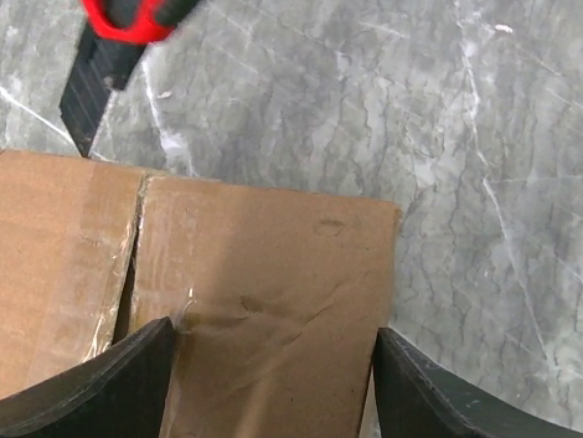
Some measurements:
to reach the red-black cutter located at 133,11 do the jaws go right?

Nope

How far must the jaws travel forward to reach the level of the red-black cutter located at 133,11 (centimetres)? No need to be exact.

I'd say 6 cm.

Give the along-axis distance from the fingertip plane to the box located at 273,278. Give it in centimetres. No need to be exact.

I'd say 1 cm.

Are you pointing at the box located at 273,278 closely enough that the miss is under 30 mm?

Yep

